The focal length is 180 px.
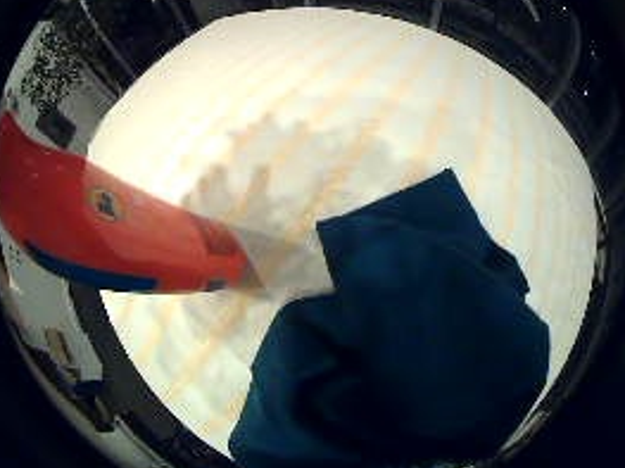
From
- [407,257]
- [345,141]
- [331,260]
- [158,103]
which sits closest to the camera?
[407,257]

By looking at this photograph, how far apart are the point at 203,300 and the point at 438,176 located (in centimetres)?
26.9

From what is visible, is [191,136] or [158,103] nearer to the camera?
[191,136]

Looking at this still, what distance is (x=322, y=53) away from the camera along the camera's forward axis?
0.230m

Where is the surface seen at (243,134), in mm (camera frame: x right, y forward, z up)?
(-92, 205, 129)

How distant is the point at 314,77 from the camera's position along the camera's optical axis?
21.4 centimetres

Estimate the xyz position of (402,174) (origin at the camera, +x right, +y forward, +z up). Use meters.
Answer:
(0.094, 0.168, 0.059)

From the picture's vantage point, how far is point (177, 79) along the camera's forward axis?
293mm

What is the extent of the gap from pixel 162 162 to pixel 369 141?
31.2 cm

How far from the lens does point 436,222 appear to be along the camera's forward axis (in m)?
0.144

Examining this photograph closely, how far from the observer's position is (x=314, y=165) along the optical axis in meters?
0.182

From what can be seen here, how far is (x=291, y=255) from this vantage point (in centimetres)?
16.6

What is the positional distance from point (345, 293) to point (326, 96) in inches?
9.49

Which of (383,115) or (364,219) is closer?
(364,219)

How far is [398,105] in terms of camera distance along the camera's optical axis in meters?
0.186

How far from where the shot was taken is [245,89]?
0.228 metres

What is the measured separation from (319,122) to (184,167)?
0.654 ft

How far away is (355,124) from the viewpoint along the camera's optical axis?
0.614ft

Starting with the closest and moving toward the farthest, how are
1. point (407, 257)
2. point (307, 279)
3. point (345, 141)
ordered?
point (407, 257)
point (307, 279)
point (345, 141)

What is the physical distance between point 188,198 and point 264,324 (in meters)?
0.172

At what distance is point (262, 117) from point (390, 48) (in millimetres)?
306

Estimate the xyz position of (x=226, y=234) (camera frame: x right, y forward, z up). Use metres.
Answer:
(-0.079, 0.158, -0.002)

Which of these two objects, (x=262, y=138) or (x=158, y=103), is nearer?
(x=262, y=138)
